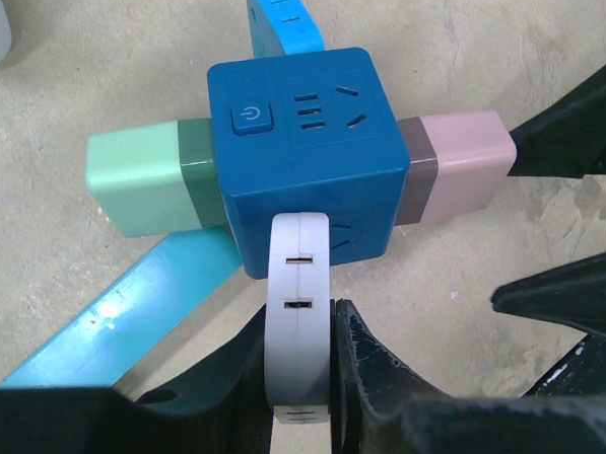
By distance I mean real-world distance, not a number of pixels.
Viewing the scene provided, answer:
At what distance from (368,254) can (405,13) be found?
0.522 feet

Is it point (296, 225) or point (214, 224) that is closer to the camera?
point (296, 225)

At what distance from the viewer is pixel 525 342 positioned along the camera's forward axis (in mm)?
288

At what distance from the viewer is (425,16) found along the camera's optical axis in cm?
25.2

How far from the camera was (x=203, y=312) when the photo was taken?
23.9 centimetres

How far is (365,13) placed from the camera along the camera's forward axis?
0.244m

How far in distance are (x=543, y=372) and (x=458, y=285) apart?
9.9 centimetres

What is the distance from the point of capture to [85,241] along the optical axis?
0.733 feet

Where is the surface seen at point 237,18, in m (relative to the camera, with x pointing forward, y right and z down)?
(0.230, -0.034, -0.108)

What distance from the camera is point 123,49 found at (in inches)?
8.64

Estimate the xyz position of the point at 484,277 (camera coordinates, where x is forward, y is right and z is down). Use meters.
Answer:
(0.276, 0.119, 0.033)

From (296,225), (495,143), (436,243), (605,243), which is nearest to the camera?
(296,225)

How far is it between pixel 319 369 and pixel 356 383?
16 millimetres

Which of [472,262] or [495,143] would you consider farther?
[472,262]

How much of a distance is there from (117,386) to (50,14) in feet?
0.606

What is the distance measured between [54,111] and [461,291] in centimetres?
24.7

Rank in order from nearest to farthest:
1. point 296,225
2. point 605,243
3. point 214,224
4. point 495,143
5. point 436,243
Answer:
point 296,225
point 495,143
point 214,224
point 436,243
point 605,243

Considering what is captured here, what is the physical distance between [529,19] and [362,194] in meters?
0.218

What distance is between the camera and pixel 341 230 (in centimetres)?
14.9

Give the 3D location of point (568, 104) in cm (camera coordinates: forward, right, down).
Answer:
(17.9, 11.4, -5.2)

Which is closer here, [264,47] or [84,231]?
[264,47]

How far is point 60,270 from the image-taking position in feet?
0.729

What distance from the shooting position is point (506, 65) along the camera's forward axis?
26.6 cm
